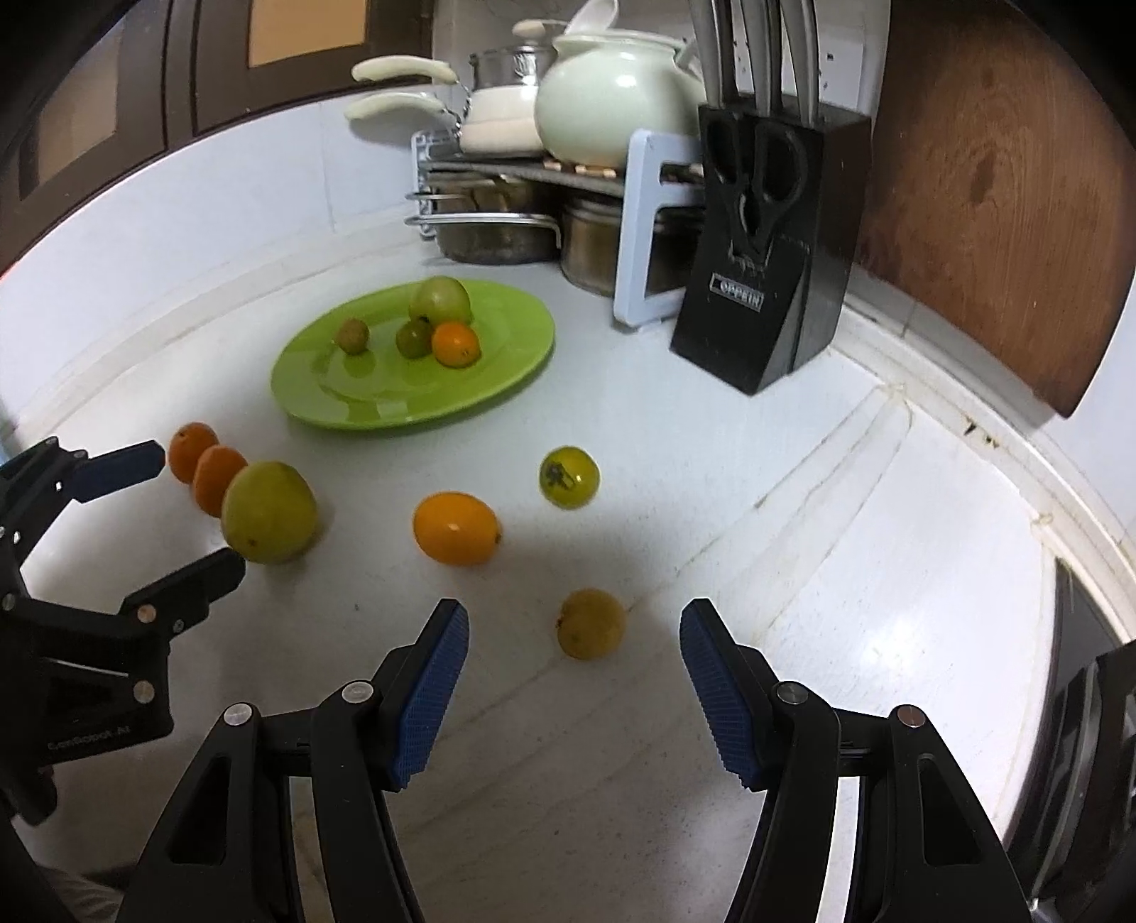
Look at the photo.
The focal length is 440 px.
Question: When the green plate at (498, 383) is moved over to the small brownish fruit at (590, 624), does it end up farther from the camera or closer to it?
Answer: Closer

Question: Which is it for the big yellow-green fruit at (268, 512) to reach the green plate at (498, 383): farther from the camera, or closer to it?
Answer: Farther

Question: Quick check: is the green tomato at (569, 476) more than 6.9 cm wide?
Answer: No

Question: Is the small brownish fruit at (590, 624) narrow enough for the fingers, given they open to 4 cm?
Answer: Yes

